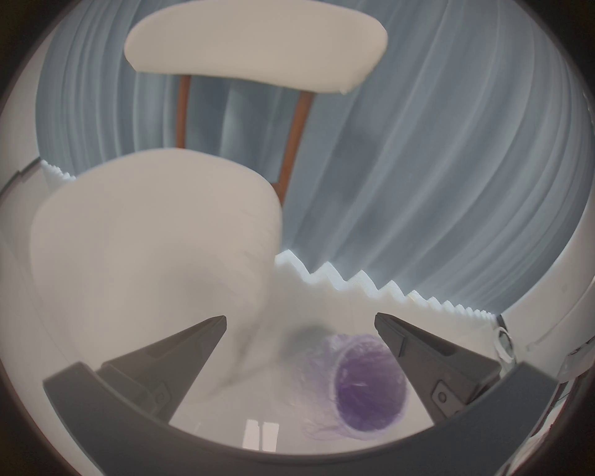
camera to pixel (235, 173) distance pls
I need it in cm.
Approximately 26.8 cm.

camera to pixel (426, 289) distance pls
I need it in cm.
Approximately 78.3 cm.

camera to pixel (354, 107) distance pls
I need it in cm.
Approximately 35.8 cm.

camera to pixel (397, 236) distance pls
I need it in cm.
Approximately 63.1 cm.

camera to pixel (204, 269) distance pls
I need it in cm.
Approximately 12.8 cm.

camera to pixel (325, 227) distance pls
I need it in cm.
Approximately 56.5 cm.

